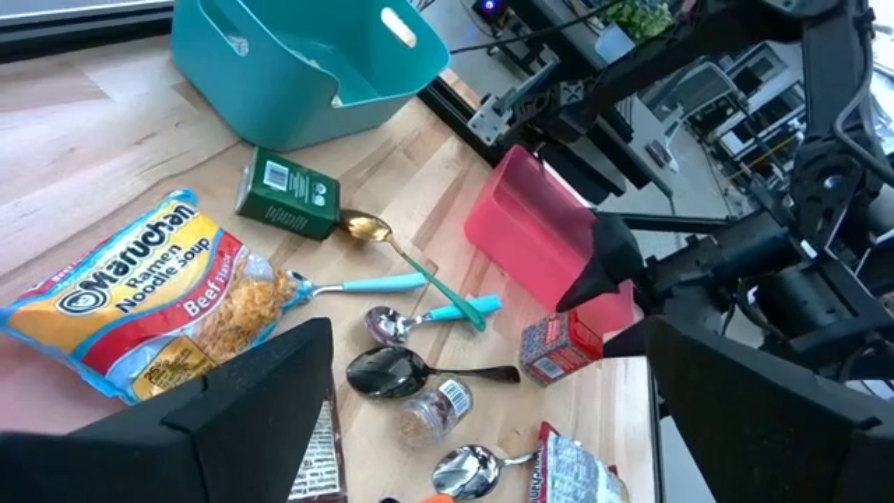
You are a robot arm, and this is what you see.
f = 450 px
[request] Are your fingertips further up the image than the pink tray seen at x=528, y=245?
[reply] no
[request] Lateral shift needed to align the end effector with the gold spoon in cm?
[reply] left by 9.5
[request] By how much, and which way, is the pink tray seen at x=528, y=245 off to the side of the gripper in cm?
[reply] right by 8.2
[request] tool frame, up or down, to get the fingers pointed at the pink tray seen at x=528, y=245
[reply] down
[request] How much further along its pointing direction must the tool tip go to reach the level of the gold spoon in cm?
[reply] 33.0
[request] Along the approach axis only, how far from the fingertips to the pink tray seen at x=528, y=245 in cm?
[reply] 42.5
